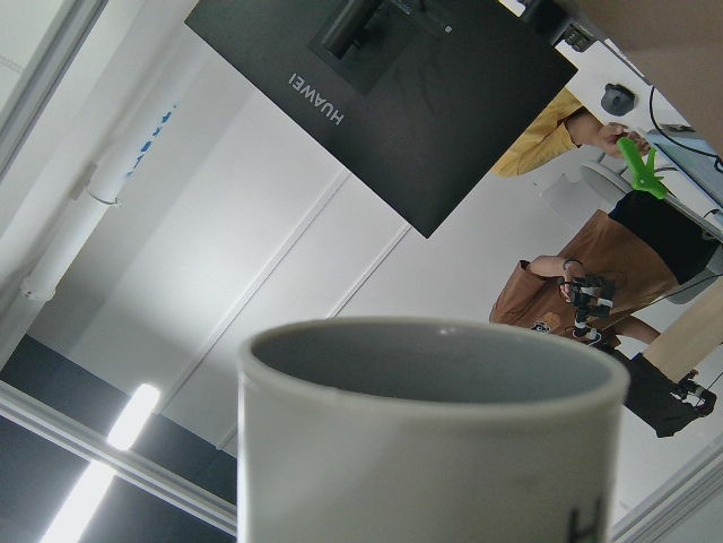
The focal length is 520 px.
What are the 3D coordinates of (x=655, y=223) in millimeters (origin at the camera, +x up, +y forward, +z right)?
(163, 1838, 1031)

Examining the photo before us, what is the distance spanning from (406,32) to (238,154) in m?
1.973

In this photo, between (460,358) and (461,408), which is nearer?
(461,408)

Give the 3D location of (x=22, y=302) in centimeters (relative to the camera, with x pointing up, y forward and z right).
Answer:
(-15.2, 241.5, -158.0)

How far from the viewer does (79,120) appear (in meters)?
2.128

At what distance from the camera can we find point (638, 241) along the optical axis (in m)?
1.850

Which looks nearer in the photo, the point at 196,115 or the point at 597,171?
the point at 597,171

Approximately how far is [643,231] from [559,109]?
2.005 ft

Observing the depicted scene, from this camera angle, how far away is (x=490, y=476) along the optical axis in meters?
0.080

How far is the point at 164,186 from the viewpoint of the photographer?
263.8 centimetres

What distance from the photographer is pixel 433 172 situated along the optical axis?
2.529 ft

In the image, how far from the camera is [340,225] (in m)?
2.725

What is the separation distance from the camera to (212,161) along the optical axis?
8.553 feet

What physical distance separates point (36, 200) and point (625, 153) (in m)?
2.218

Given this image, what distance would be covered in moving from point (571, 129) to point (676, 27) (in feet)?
3.765

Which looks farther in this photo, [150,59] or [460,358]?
[150,59]

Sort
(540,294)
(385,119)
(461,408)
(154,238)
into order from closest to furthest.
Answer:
(461,408)
(385,119)
(540,294)
(154,238)

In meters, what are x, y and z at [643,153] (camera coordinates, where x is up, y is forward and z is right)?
(0.285, 1.277, 0.686)

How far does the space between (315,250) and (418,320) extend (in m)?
2.624

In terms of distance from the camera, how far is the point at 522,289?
2058 millimetres

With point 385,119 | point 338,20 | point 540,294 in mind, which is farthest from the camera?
point 540,294

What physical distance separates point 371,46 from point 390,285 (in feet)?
6.945

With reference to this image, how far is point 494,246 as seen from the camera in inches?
109.95
